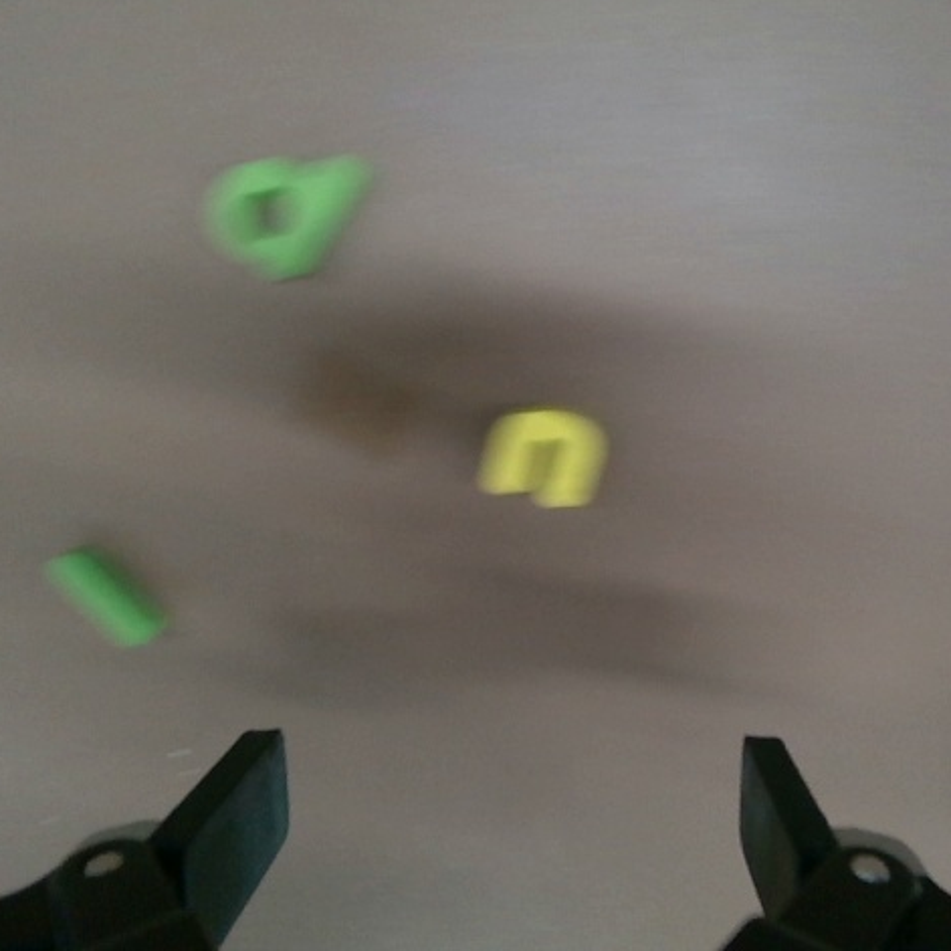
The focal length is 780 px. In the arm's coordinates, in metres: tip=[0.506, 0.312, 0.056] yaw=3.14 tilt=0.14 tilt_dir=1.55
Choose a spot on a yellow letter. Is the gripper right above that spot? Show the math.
Yellow letter: pixel (548, 455)
Going straight down, the gripper lands at: (532, 620)
Error right in the picture ~ 0.006 m
Error up in the picture ~ 0.050 m
Picture right, in the arm's axes = (cos(yaw), sin(yaw)) = (cos(3.14), sin(3.14)) = (-1.000, 0.002)
Picture up, in the arm's axes = (-sin(yaw), cos(yaw)) = (-0.002, -1.000)
Move = error right * picture right + error up * picture up = 0.006 * (-1.000, 0.002) + 0.050 * (-0.002, -1.000) = (-0.006, -0.050) m
Target = tip + move = (0.506, 0.312) + (-0.006, -0.050) = (0.500, 0.262) m
Length of the move = sqrt((-0.006)**2 + (-0.050)**2) = 0.050 m
Lined up (within 0.02 m)? 0.050 >= 0.02, so no
